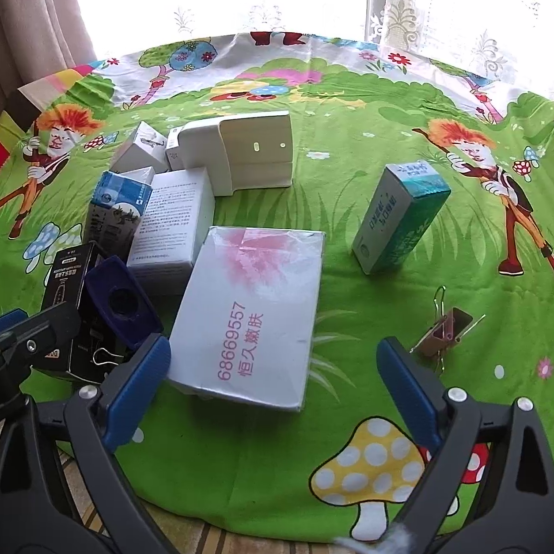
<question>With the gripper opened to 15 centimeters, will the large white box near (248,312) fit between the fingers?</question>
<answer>yes</answer>
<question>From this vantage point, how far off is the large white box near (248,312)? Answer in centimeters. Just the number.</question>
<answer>12.2</answer>
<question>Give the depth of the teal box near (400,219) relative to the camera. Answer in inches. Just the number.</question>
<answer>4.7</answer>
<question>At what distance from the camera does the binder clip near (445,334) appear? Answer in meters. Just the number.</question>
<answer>0.116</answer>
